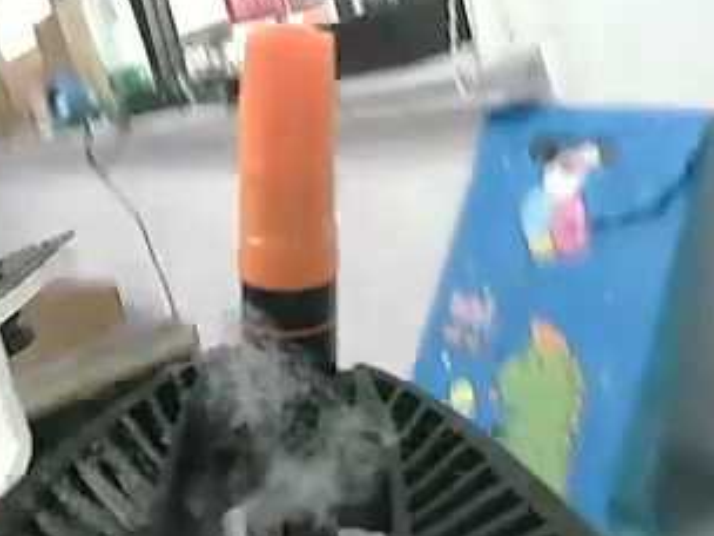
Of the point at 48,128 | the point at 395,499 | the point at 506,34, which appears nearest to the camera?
the point at 395,499

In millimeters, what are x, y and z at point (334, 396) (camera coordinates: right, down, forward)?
(-2, 14, 119)

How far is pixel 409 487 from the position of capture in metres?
0.11

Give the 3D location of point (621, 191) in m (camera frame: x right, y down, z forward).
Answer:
(0.156, -0.045, 0.620)

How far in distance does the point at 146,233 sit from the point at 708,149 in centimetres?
92.1

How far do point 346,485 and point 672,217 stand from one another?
0.51 m

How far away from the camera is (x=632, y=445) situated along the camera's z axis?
1.917 feet

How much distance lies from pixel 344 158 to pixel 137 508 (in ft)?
2.77

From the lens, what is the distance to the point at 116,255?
150.7cm

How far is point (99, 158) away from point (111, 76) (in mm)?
115

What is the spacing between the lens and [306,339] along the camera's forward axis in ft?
0.39

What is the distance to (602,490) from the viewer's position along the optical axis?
0.59m

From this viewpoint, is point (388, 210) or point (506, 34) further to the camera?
point (388, 210)

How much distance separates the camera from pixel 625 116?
2.069 feet

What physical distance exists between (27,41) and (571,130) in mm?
1178

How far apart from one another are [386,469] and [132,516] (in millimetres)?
27

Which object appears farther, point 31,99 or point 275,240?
point 31,99

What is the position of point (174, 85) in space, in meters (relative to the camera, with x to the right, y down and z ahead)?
(-0.215, -0.214, 1.234)

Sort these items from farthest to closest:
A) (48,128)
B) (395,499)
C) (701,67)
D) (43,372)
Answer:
(48,128) → (43,372) → (701,67) → (395,499)

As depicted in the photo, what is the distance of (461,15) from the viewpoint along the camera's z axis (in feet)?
2.44

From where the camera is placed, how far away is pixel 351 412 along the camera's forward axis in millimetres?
118

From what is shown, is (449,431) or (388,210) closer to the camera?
(449,431)

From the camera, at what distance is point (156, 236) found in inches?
53.67
